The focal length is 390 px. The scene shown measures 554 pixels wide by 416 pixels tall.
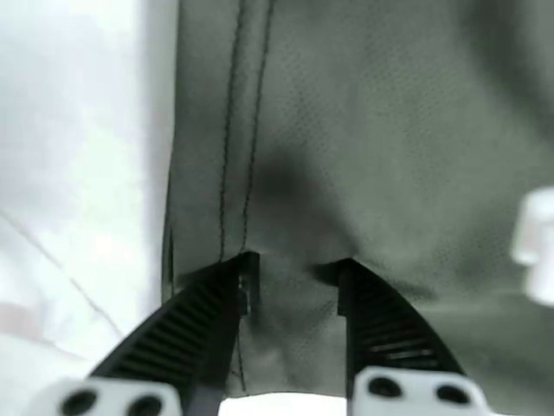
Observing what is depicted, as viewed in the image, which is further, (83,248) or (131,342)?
(83,248)

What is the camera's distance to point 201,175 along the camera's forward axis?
110mm

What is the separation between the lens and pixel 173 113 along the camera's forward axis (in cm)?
10.4

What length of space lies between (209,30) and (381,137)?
2.02 inches

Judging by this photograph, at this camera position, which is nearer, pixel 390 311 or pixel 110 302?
pixel 390 311

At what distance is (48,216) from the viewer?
4.80 inches

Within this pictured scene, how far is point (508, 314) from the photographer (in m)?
0.14

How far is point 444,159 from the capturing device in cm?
11.1

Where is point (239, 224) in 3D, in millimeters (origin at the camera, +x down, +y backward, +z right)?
(7, -119, -9)

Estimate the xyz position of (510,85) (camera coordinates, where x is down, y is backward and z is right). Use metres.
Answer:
(-0.030, -0.100, 0.061)

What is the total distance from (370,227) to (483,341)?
0.238 ft

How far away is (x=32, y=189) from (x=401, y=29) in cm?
10.9

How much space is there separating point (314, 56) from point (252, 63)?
1.5cm

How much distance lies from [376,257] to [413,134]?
0.137ft

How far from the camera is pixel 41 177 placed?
0.11m

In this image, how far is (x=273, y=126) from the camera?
0.336 feet

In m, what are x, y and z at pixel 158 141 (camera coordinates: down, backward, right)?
(-0.017, -0.109, -0.030)

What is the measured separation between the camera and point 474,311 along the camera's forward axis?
0.14 m

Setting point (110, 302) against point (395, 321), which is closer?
point (395, 321)

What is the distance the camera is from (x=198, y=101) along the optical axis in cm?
10.1

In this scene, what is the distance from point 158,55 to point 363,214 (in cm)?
7.0
